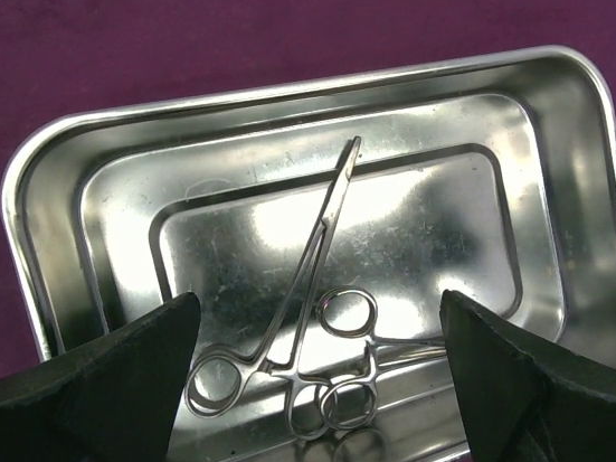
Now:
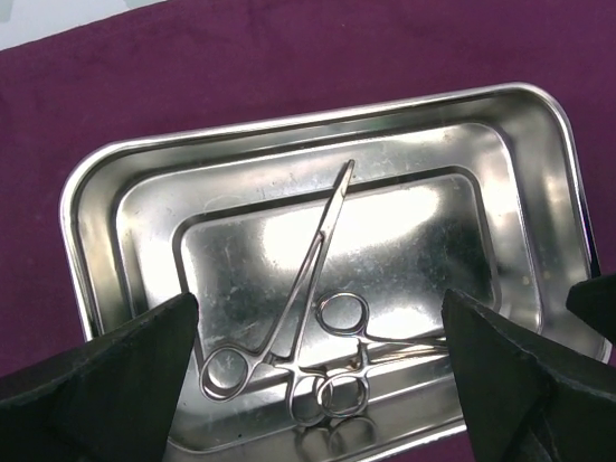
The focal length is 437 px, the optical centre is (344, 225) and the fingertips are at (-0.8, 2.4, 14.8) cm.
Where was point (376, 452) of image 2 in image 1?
out of view
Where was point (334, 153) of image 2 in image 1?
[337, 129]
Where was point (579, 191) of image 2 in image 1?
out of view
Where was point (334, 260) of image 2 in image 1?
[338, 253]
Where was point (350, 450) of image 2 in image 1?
out of view
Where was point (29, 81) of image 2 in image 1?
out of view
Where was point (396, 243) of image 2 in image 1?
[407, 232]
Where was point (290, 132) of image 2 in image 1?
[285, 104]
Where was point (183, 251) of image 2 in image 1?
[162, 245]
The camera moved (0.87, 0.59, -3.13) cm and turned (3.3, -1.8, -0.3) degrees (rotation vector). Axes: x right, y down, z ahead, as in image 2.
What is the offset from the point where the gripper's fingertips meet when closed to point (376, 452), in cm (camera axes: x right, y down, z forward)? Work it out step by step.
Same point in image 1: out of view, so can't triangulate
Estimated depth ~ 20.4 cm
Right of the camera = (x - centre x) * depth / focal length = (376 - 344) * 20.4 / 437 = 1.5 cm
Down from the camera = (y - centre y) * depth / focal length = (452 - 225) * 20.4 / 437 = 10.6 cm
Offset = (right, down, depth) - fingertips = (1.5, 10.6, 20.4) - (-0.8, 2.4, 14.8) = (2.3, 8.2, 5.6) cm
Would closing now pinch that exact spot? no
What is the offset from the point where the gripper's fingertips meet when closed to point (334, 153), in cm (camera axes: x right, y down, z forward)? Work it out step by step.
Same point in image 1: (337, 129)
Lens distortion: small
Without the rotation = (337, 129) rotated by (-3.3, 1.8, 0.3) degrees = (351, 155)
Parallax in x = 351 - 334 = 17 px
Pixels from centre = 351 - 344 = 7 px
Depth = (focal length * move right - pixels from centre * move ahead) / parallax = (437 * 0.87 - 7 * (-3.13)) / 17 = (380.19 - (-21.91)) / 17 = 402.1 / 17 = 23.7 cm
Right of the camera = (x - centre x) * depth / focal length = (334 - 344) * 23.7 / 437 = -0.5 cm
Down from the camera = (y - centre y) * depth / focal length = (153 - 225) * 23.7 / 437 = -3.9 cm
Offset = (right, down, depth) - fingertips = (-0.5, -3.9, 23.7) - (-0.8, 2.4, 14.8) = (0.3, -6.3, 8.9) cm
Would closing now pinch that exact spot? no
